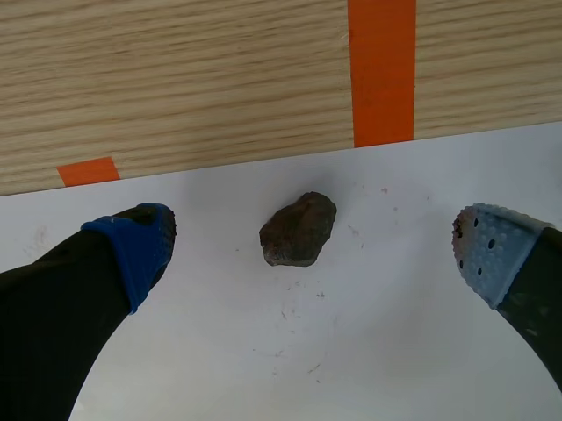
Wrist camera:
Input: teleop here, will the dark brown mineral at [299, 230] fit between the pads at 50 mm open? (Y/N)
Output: Y
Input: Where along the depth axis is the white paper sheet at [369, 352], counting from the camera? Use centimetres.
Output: about 15.5 cm
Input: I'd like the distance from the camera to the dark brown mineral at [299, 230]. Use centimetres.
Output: about 11.0 cm
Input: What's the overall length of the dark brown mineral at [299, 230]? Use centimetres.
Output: about 3.0 cm
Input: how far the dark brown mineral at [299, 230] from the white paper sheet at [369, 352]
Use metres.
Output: about 0.080 m
